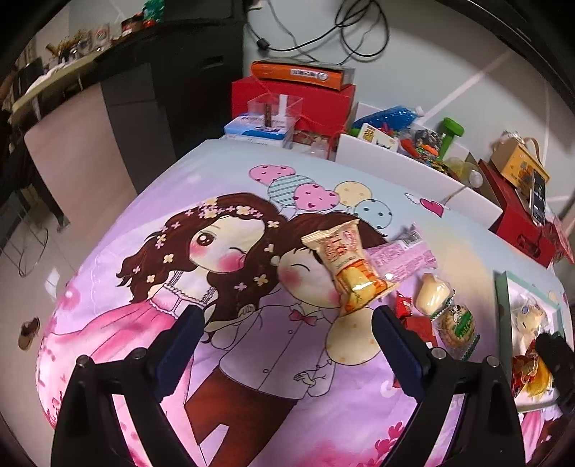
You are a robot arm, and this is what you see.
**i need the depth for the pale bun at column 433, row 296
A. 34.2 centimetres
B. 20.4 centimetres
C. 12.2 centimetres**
B. 20.4 centimetres

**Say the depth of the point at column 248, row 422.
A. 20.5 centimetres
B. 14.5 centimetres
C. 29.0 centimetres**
B. 14.5 centimetres

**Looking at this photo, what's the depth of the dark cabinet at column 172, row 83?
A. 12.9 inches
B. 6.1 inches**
A. 12.9 inches

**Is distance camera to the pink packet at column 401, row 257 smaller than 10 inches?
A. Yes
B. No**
A. Yes

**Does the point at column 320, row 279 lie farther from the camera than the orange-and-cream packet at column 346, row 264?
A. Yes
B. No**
A. Yes

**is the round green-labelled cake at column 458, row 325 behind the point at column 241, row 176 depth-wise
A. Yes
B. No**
B. No

